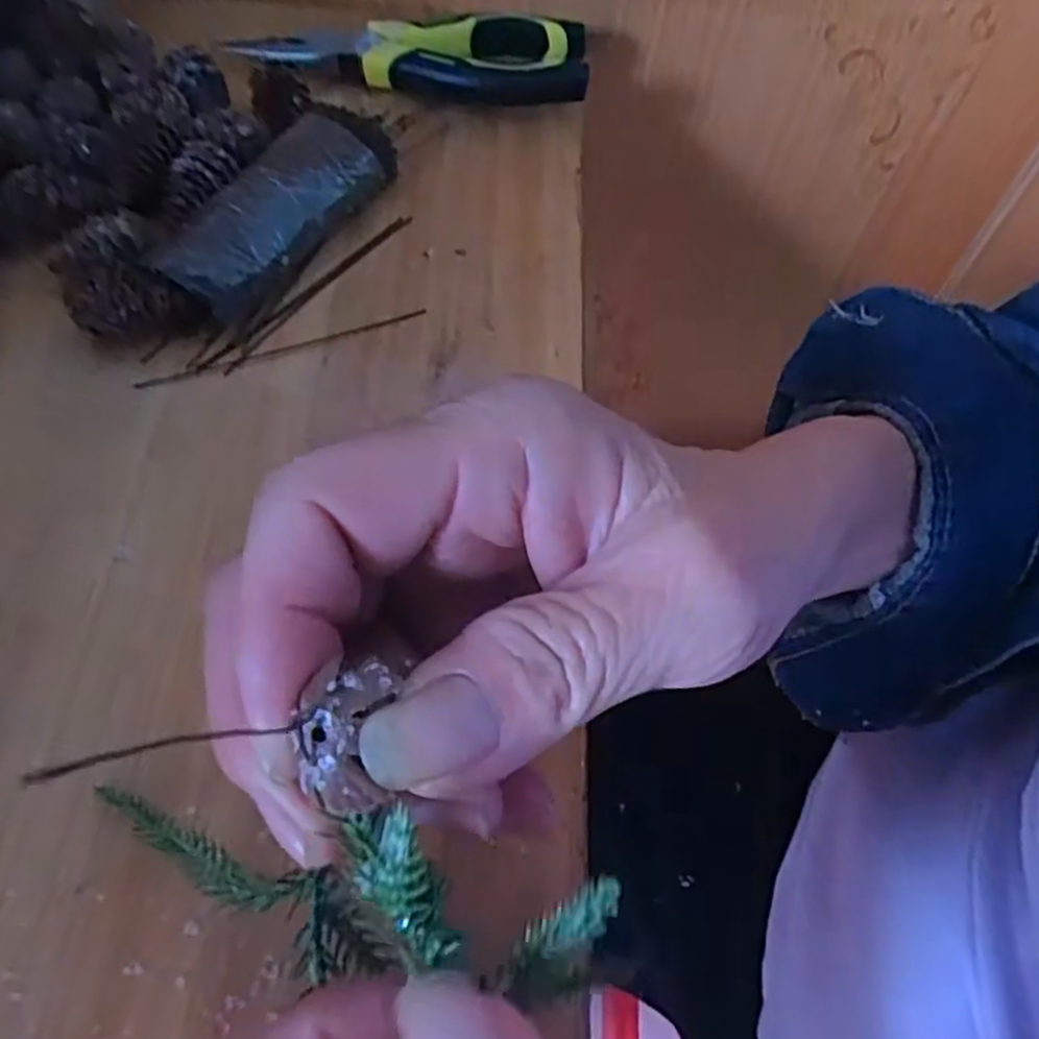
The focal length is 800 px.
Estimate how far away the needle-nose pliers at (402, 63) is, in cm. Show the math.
Opposite edges: (221, 50), (585, 50)
Real span across the line of sight ≈ 16.1 cm
Span in pixels = 585 - 221 = 364 px
Depth = focal length * real span / span in pixels = 800 * 16.1 / 364 = 35.4 cm
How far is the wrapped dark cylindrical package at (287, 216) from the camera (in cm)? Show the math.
Opposite edges: (191, 294), (377, 123)
Real span across the line of sight ≈ 9.2 cm
Span in pixels = sqrt((377 - 191)^2 + (294 - 123)^2) = 253 px
Depth = focal length * real span / span in pixels = 800 * 9.2 / 253 = 29.1 cm
